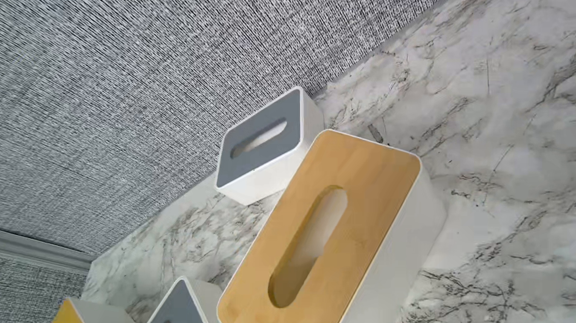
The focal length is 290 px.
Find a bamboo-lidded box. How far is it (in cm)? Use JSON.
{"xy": [316, 292], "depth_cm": 23.6}
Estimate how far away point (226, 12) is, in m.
0.43
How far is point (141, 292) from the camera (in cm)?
57.6
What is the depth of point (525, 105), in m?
0.30
